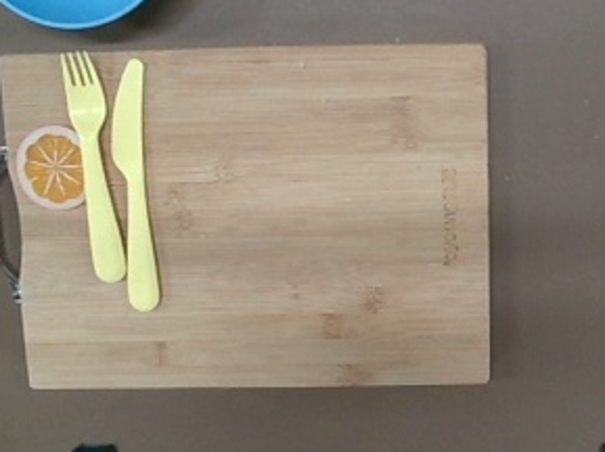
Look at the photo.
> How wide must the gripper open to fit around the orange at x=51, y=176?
Best guess: 4.6cm.
